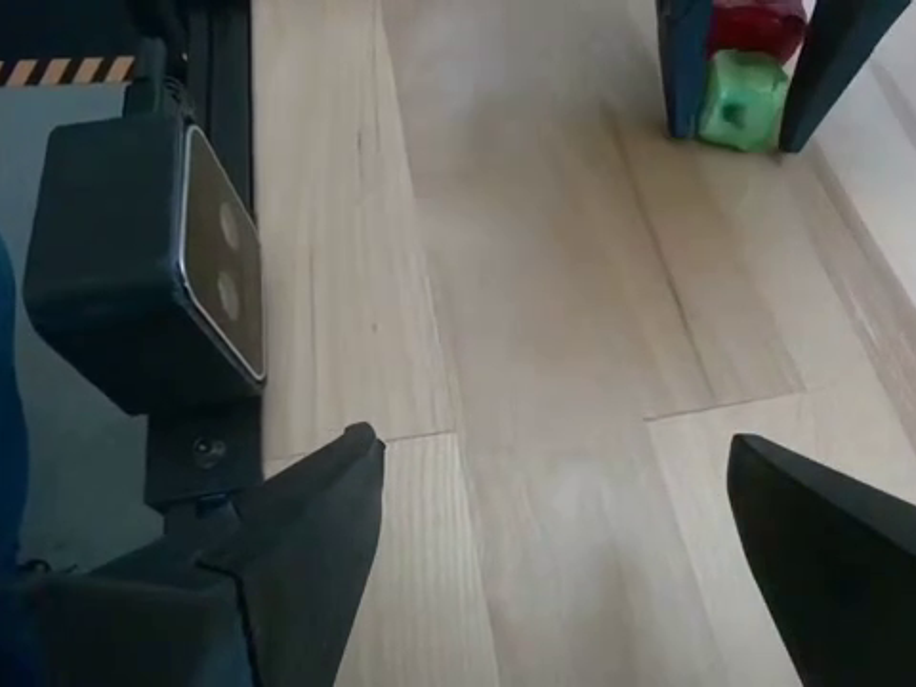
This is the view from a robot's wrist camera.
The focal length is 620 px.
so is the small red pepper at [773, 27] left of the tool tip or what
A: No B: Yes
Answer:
A
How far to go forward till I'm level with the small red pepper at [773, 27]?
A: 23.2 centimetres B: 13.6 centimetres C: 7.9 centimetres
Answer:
B
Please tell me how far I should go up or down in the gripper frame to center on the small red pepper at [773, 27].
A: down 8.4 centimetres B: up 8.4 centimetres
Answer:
B
